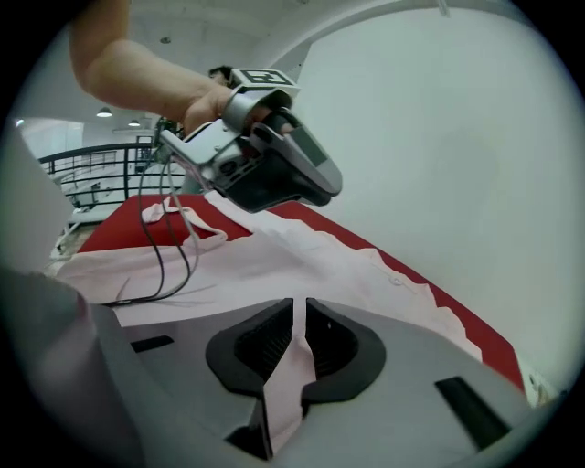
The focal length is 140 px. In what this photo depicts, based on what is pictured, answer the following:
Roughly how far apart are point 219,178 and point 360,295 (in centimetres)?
26.1

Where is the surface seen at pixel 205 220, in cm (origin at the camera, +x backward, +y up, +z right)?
(-30.8, 2.9, -23.7)

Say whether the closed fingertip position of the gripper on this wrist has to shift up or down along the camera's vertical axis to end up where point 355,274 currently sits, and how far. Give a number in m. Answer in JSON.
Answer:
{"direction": "down", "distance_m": 0.033}

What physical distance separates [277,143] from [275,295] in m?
0.175

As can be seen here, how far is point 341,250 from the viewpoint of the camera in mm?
335

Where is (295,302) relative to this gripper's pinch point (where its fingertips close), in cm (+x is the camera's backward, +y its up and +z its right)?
(-6.0, -3.7, 0.3)

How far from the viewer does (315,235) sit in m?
0.373

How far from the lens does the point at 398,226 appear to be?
40.6 cm

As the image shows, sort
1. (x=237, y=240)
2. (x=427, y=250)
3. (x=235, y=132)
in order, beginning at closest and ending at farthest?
(x=235, y=132) < (x=237, y=240) < (x=427, y=250)

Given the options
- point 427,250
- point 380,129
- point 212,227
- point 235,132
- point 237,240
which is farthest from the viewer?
point 380,129

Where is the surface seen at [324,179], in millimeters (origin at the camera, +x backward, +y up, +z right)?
(-128, 51, 24)

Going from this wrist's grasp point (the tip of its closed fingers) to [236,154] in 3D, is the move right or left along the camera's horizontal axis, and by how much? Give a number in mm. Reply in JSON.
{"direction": "left", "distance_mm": 48}

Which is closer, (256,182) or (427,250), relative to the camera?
(256,182)

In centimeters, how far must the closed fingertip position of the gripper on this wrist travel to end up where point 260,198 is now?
10.8

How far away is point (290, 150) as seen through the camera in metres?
0.113

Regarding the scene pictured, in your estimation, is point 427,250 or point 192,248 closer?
point 192,248

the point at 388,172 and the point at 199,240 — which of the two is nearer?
the point at 199,240

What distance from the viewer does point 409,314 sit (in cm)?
18.7

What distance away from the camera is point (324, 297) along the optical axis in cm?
18.6

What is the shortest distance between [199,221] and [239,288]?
0.742 ft

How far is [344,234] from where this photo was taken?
1.622ft

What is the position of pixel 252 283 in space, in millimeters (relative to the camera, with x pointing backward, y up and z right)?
(-178, -71, -64)

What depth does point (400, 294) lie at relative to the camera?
243mm

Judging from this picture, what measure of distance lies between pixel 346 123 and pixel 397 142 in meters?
0.258

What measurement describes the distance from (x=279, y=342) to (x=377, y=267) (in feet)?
1.072

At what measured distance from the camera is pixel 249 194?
0.476 ft

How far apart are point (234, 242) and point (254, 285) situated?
9.9cm
